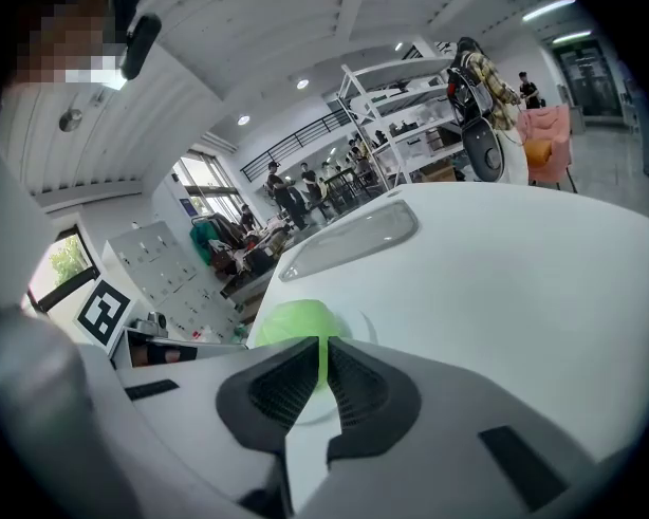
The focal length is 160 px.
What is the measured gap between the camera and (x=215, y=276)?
8.482ft

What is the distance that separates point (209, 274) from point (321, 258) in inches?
116.10

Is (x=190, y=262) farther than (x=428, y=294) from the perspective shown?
Yes

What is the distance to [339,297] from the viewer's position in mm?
233

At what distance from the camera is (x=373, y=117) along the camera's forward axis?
4.484 feet

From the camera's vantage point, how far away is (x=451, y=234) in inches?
7.99

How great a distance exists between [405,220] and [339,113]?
6636 millimetres

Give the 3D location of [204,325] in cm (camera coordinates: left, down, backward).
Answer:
(143.1, 79.0, -155.5)

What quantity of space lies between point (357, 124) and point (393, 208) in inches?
82.22

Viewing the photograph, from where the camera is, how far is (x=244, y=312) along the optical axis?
7.309 feet

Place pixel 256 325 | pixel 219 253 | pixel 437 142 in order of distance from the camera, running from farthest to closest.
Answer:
pixel 437 142 → pixel 219 253 → pixel 256 325

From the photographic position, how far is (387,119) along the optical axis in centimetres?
161.3

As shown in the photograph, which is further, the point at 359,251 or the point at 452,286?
the point at 359,251

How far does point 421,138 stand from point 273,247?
2669 mm

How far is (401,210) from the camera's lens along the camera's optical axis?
1.213 feet

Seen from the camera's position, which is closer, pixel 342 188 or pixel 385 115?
pixel 385 115

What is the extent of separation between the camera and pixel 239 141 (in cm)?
418.2

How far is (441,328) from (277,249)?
2947 millimetres

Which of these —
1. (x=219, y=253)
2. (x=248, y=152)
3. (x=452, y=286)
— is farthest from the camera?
(x=248, y=152)

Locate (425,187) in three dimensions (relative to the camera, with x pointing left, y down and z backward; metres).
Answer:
(-0.313, -0.221, -0.421)

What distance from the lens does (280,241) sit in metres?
3.204

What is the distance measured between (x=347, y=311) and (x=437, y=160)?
2.120 meters

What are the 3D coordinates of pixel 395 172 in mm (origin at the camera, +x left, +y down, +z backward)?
(-880, -1063, -1725)
